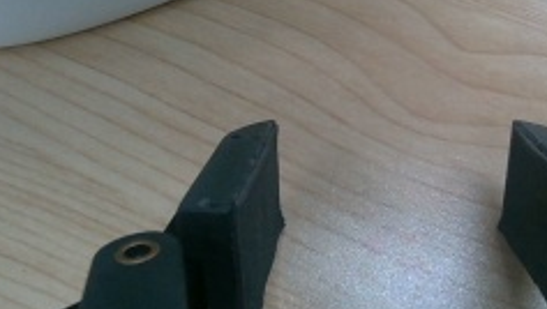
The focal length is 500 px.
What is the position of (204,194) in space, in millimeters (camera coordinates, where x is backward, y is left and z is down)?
(-73, 9, 6)

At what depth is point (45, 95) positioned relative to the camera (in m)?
0.136

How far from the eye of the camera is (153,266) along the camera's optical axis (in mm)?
66

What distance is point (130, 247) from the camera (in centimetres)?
7.0

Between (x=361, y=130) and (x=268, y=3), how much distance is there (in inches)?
1.92

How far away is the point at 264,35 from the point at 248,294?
0.266ft

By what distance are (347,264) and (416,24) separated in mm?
69

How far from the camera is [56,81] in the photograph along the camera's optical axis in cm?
13.8

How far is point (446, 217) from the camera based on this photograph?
105 mm

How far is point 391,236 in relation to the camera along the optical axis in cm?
10.5

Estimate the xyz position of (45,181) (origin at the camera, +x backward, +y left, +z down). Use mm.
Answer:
(-124, 51, 6)

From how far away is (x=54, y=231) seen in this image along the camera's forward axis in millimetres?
118

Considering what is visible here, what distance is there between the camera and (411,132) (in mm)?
116

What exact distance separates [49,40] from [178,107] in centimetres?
4.5

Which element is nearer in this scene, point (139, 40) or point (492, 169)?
point (492, 169)

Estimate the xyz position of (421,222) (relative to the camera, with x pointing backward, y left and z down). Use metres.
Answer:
(-0.106, -0.032, 0.015)

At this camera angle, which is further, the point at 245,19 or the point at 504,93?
the point at 245,19

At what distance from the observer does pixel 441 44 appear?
5.00 inches

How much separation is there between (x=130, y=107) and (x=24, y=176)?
0.092 feet

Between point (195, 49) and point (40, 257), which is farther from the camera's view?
point (195, 49)

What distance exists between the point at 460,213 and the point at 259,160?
50 millimetres
